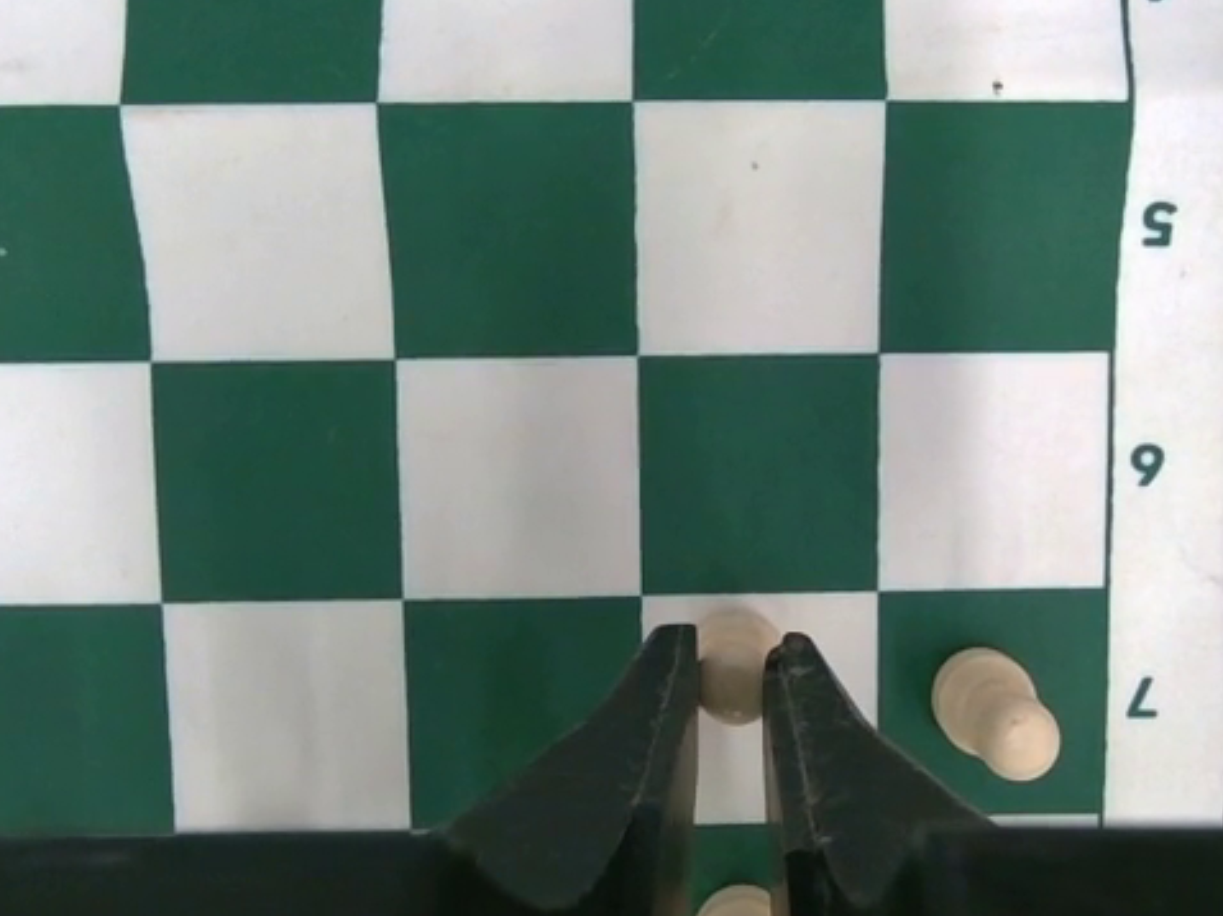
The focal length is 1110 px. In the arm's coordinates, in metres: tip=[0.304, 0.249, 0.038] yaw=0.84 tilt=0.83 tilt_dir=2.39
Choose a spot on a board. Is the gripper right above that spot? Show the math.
Board: pixel (397, 290)
Where the gripper would land: (726, 630)
Offset right in the image ~ -0.048 m
Offset up in the image ~ 0.052 m
Image right, in the arm's axes = (cos(yaw), sin(yaw)) = (cos(0.84), sin(0.84)) = (0.667, 0.745)
Image up, in the arm's axes = (-sin(yaw), cos(yaw)) = (-0.745, 0.667)
Move = offset right * image right + offset up * image up = -0.048 * (0.667, 0.745) + 0.052 * (-0.745, 0.667) = (-0.071, -0.001) m
Goal = tip + move = (0.304, 0.249) + (-0.071, -0.001) = (0.233, 0.248) m
Length of the move = sqrt((-0.071)**2 + (-0.001)**2) = 0.071 m
Lined up (within 0.02 m)? 0.071 >= 0.02, so no
